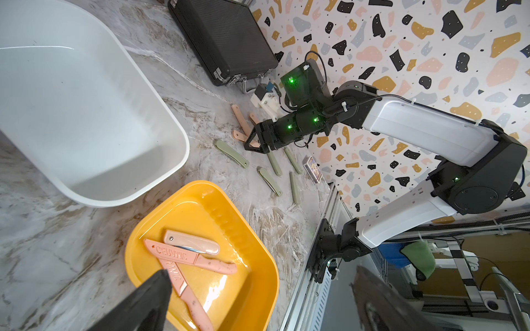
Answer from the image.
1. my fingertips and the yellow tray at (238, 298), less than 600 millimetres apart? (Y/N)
Y
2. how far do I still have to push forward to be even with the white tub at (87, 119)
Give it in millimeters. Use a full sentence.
The white tub at (87, 119) lies ahead of the gripper tips, along the gripper axis, by 205 millimetres.
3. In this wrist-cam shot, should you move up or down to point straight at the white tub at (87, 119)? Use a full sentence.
In the wrist camera image, pointing straight at the white tub at (87, 119) requires the gripper to move up.
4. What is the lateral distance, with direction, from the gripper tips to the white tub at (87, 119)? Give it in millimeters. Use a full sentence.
Measured sideways from the fingers, the position of the white tub at (87, 119) is 247 millimetres to the left.
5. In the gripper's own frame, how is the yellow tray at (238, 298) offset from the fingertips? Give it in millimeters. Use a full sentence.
In the end effector's own frame, reaching the yellow tray at (238, 298) takes a move of 43 millimetres to the left, 253 millimetres down and 142 millimetres forward.
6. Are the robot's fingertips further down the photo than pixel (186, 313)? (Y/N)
N.
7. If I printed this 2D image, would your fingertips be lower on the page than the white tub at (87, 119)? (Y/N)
Y.
